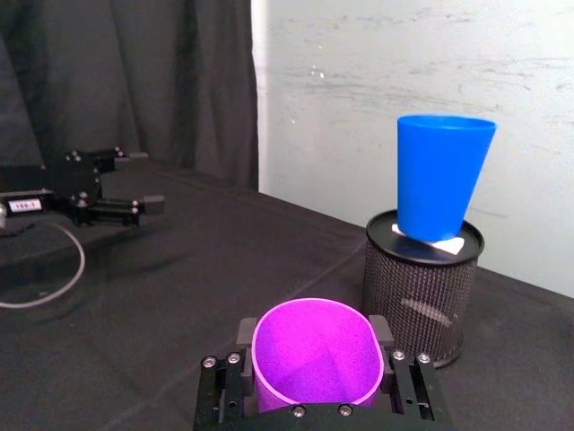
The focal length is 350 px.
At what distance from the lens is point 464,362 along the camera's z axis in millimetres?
273

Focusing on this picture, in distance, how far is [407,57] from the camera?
0.669m

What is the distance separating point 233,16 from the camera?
81.5cm

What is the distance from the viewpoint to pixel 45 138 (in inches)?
26.67

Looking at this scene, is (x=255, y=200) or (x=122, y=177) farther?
(x=122, y=177)

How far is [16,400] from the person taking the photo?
0.243m

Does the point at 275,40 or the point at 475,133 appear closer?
the point at 475,133

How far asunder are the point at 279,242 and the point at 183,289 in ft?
0.467

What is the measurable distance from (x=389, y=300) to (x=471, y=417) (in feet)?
0.293

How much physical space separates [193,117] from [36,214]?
0.614 m

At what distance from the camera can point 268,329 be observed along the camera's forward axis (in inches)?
6.23

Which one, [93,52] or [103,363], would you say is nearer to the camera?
[103,363]

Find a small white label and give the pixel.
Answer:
(21, 206)

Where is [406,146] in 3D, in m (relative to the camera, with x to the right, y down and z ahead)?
(0.080, -0.046, 0.233)

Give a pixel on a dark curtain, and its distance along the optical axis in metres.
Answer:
(126, 80), 0.738 metres

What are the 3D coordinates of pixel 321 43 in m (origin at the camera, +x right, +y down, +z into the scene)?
(0.078, -0.384, 0.783)

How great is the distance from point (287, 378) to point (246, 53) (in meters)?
0.847

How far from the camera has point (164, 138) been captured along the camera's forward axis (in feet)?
2.767

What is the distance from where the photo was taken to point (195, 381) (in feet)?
0.850
